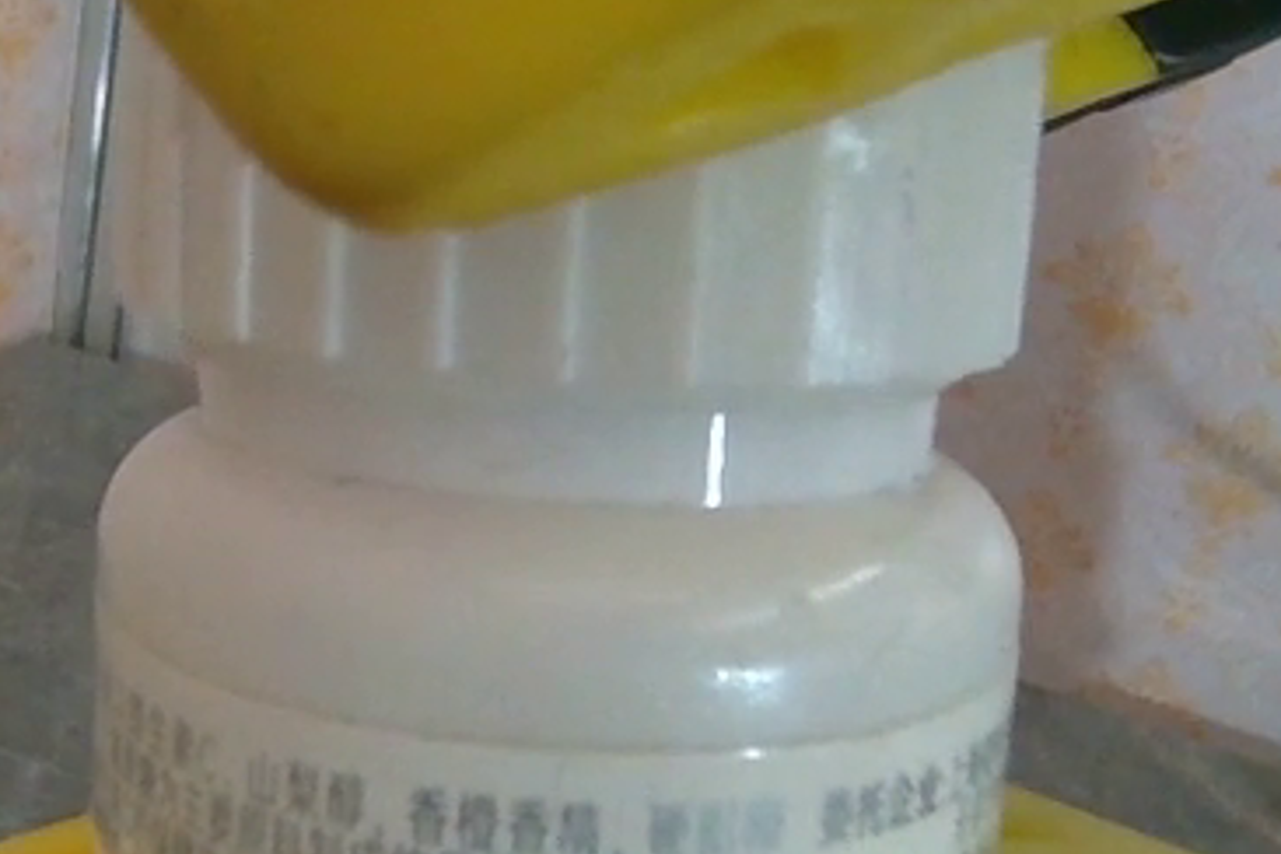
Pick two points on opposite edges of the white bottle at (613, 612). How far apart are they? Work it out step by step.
Physical size ≈ 4.3 cm
Endpoints: (96, 612), (1020, 612)
Size in pixels = 1020 - 96 = 924 px
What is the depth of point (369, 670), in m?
0.054
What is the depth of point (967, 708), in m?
0.060
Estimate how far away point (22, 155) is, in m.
0.671
